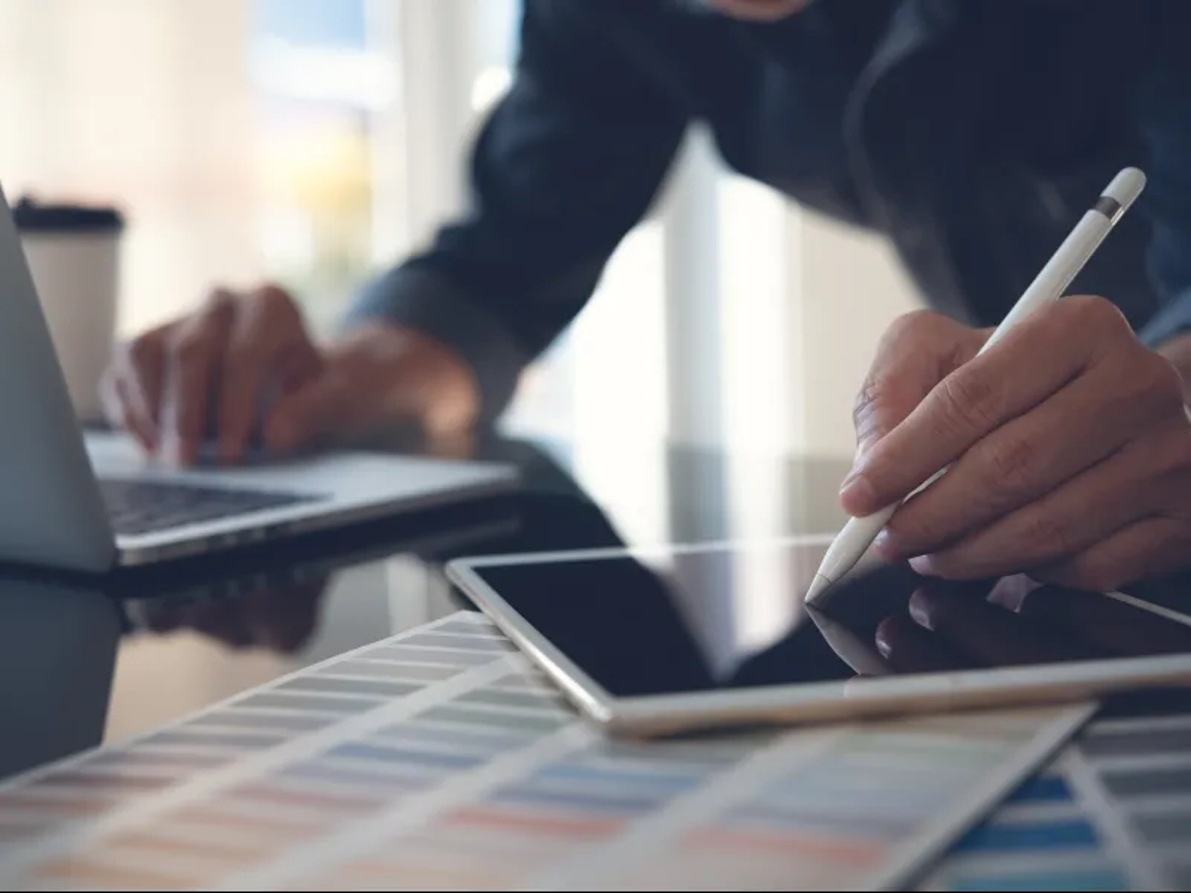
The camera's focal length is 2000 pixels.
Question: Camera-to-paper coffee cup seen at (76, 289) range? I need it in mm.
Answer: 1086

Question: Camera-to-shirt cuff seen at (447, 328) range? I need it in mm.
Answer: 1105

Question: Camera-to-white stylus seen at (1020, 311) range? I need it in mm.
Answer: 654

